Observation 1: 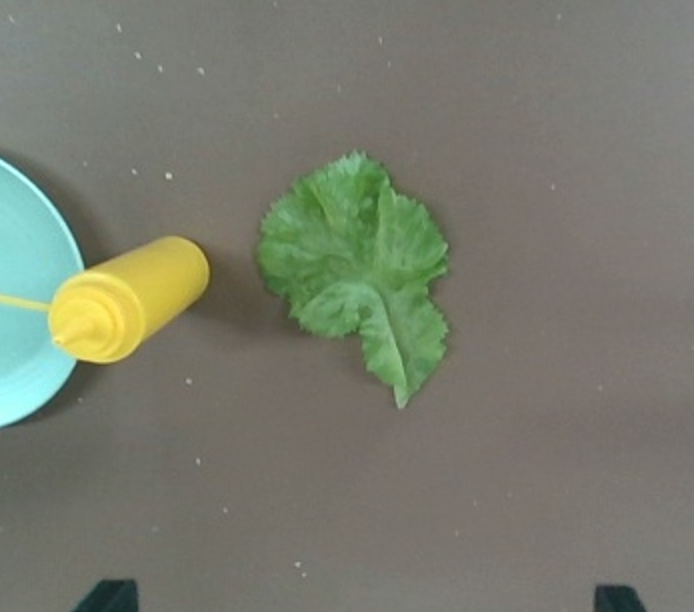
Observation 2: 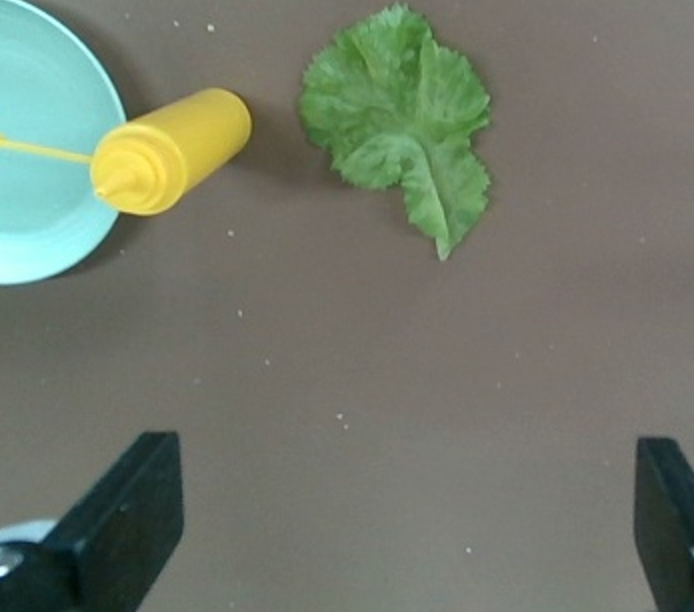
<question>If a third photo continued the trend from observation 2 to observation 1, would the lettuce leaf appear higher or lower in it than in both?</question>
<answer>lower</answer>
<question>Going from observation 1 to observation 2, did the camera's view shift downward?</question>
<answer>yes</answer>
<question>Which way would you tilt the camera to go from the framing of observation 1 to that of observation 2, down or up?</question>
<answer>down</answer>
